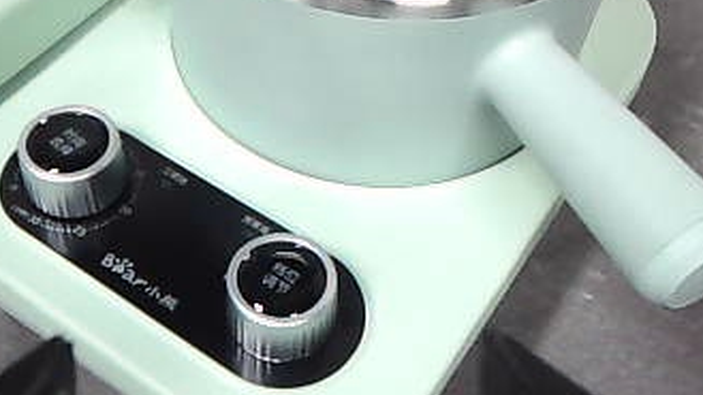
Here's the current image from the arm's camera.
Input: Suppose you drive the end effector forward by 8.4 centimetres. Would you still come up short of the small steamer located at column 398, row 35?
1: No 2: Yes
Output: 2
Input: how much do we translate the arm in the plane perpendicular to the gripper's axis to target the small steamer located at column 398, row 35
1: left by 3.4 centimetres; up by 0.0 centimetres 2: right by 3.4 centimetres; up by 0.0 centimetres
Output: 2
